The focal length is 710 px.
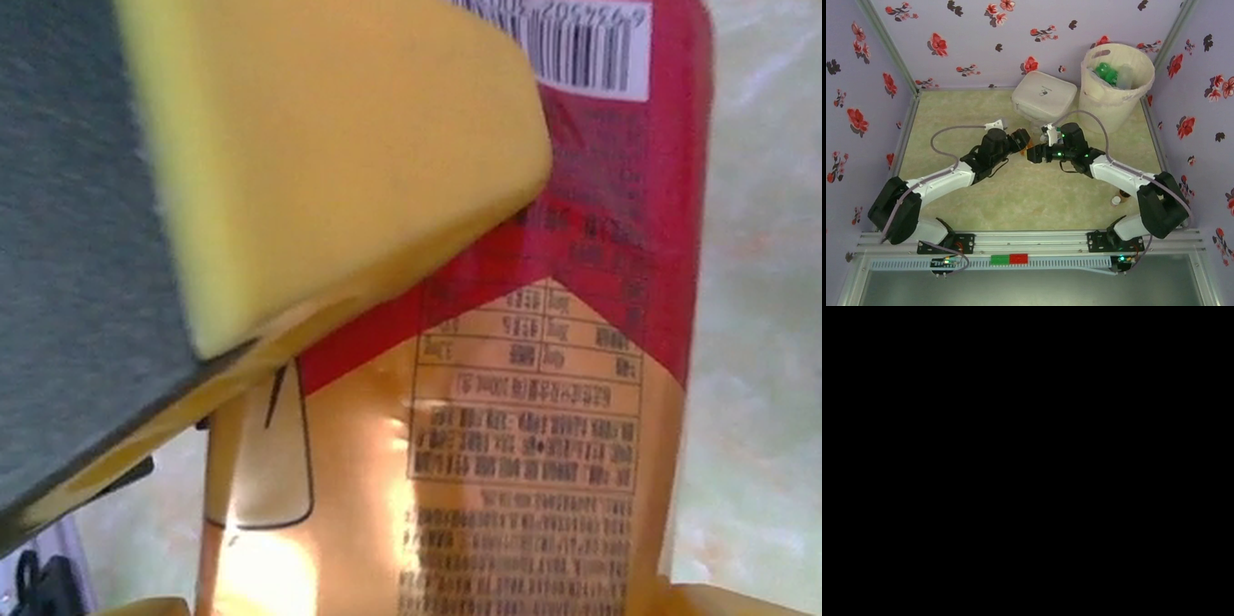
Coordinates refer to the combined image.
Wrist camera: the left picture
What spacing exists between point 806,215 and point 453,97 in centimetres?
24.7

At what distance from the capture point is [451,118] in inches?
2.52

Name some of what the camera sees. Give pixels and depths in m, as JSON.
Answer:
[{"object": "red-labelled bottle", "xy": [444, 422], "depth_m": 0.070}]

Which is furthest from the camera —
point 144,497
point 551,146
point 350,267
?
point 144,497

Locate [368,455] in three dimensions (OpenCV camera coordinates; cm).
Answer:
(-0.4, 1.5, 7.0)

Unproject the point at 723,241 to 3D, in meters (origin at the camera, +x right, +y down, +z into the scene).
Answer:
(0.124, -0.027, 0.282)

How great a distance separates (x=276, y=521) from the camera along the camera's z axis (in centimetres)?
7.1

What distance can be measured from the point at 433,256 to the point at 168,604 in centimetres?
5.6

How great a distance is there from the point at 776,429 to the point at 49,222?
24.0 cm

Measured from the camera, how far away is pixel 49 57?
51 millimetres

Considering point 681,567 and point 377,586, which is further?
point 681,567

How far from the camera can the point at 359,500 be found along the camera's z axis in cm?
6.9

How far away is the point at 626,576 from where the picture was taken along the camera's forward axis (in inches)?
2.85

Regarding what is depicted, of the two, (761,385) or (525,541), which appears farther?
(761,385)

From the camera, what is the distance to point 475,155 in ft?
0.215

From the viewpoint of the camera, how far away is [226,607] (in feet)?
0.235

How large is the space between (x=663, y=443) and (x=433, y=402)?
0.084 ft

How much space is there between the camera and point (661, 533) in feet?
0.244
